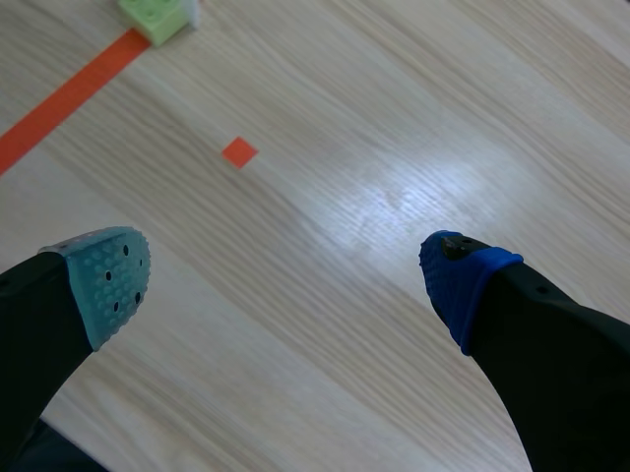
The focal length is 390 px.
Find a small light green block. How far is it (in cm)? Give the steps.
Position in the image: (158, 19)
Edge pixels: (131, 23), (187, 23)
Apparent size = 187 - 131 = 56 px
Real size: about 4.1 cm
Depth = focal length * real size / apparent size = 390 * 4.1 / 56 = 28.6 cm
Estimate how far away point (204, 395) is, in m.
0.249
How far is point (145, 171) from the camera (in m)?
0.273
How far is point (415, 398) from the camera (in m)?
0.274
